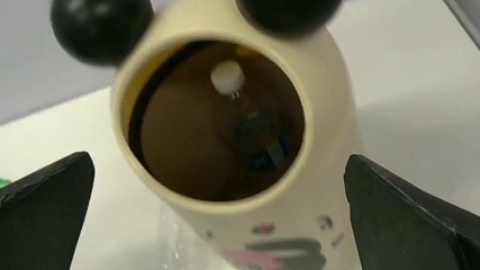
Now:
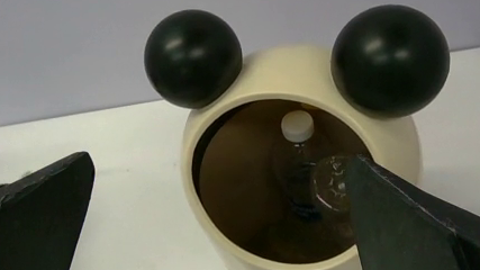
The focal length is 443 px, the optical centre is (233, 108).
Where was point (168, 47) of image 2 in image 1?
[71, 8]
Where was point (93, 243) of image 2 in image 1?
hidden
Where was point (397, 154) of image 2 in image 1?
[317, 74]
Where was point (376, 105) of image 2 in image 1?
[284, 26]
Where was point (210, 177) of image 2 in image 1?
[150, 136]
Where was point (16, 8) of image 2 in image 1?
out of view
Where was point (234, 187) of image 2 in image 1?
[184, 146]
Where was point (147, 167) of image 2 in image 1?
[111, 149]
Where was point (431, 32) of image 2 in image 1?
out of view
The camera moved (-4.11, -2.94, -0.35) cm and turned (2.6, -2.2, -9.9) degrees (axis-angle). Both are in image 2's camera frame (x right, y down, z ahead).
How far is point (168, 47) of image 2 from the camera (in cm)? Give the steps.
Same point in image 1: (71, 8)
Lens distortion: small
Corrected for the turn = (71, 8) rotated by (-2.6, 2.2, 9.9) degrees = (109, 6)
Parallax in x = 109 − 168 = -59 px
Pixels from centre = 109 − 233 = -124 px
Depth = (focal length × move right − pixels from centre × move ahead) ÷ parallax = (443 × (-4.11) − (-124) × (-0.35)) ÷ (-59) = (-1820.73 − 43.4) ÷ (-59) = -1864.13 ÷ (-59) = 31.6 cm
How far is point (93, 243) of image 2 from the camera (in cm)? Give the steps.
Same point in image 1: hidden, so can't triangulate
Depth ≈ 64.9 cm
